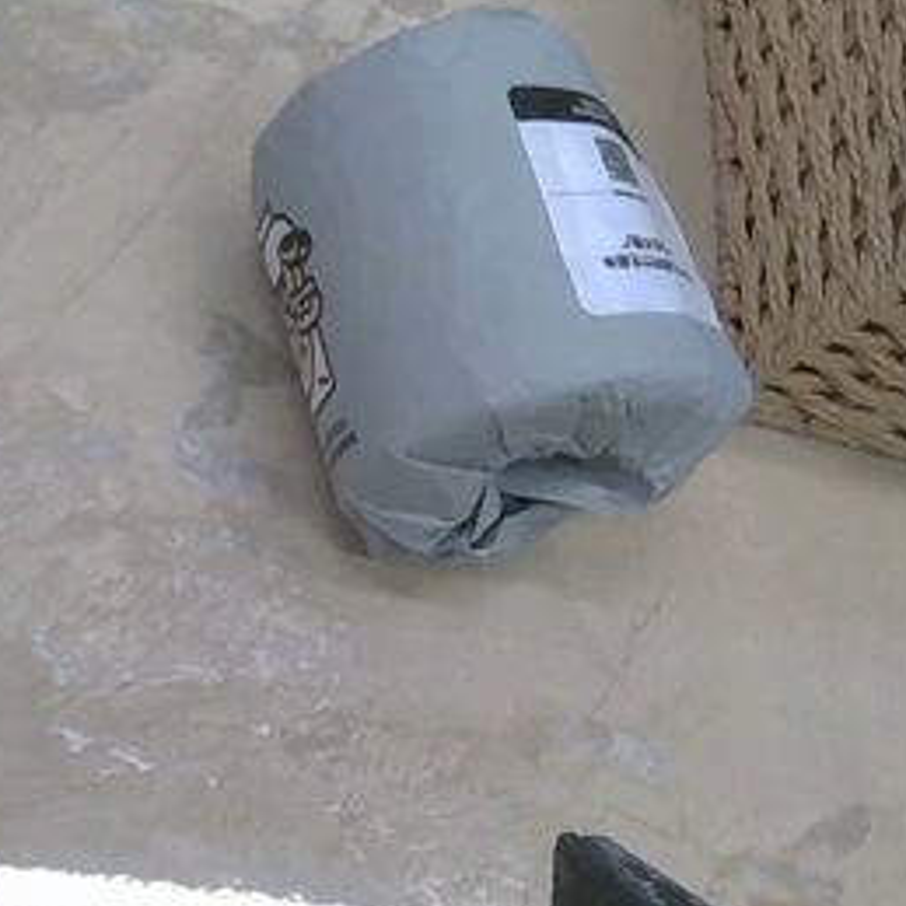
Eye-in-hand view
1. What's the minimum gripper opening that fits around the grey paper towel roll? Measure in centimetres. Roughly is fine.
11 centimeters.
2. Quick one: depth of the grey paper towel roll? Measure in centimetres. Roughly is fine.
33 centimeters.
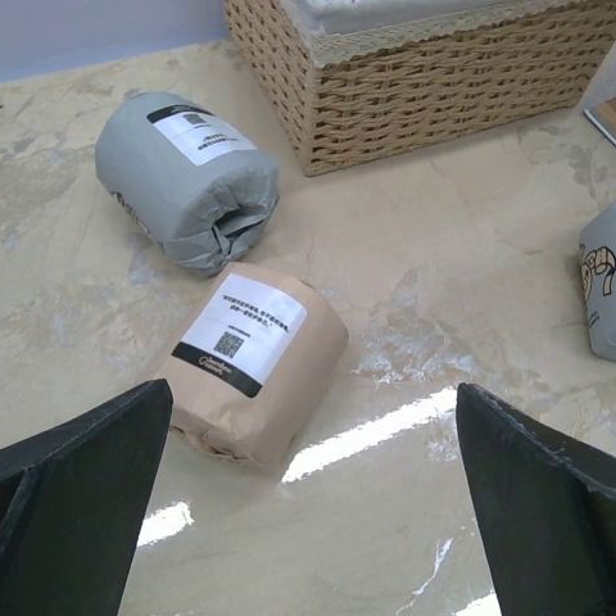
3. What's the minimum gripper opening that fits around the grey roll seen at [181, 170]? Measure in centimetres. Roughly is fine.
15 centimeters.
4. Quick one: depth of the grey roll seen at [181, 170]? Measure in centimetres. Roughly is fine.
36 centimeters.
